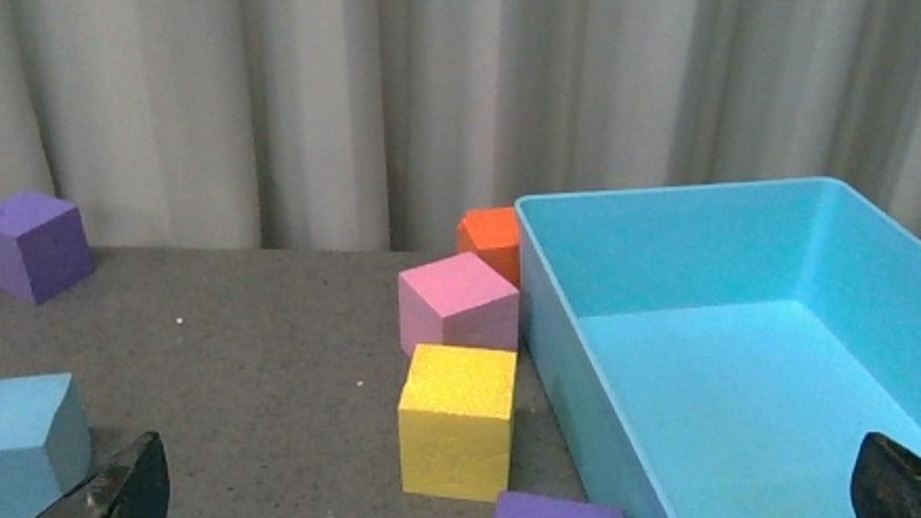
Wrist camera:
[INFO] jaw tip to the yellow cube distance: 14 inches
